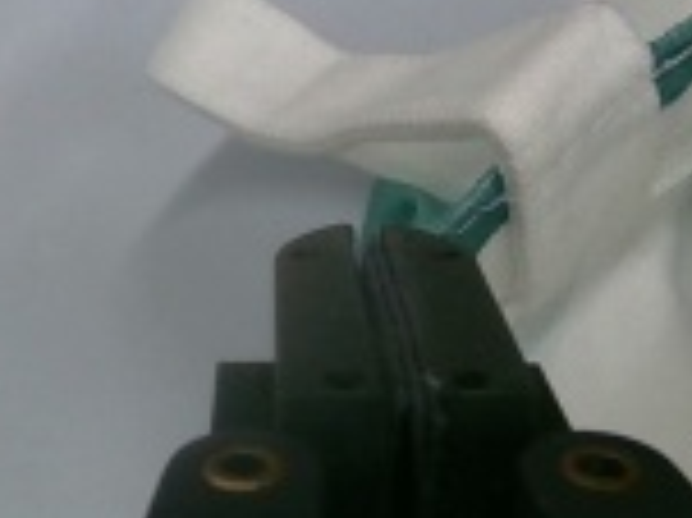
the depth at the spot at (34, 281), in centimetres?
22
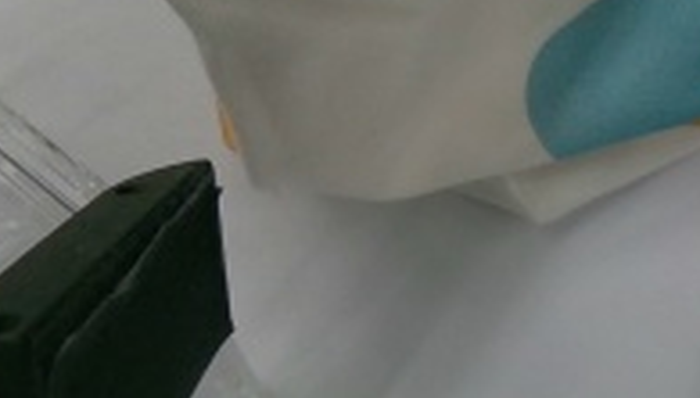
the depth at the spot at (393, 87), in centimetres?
17
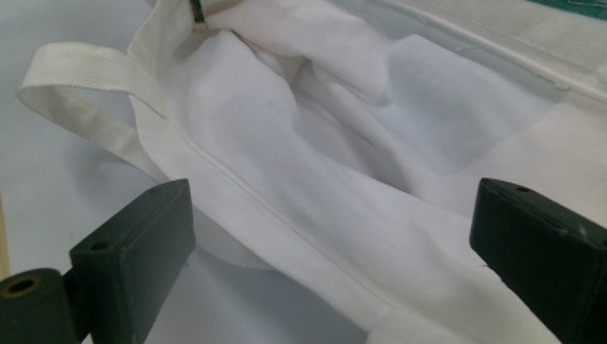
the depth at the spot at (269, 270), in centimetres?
17
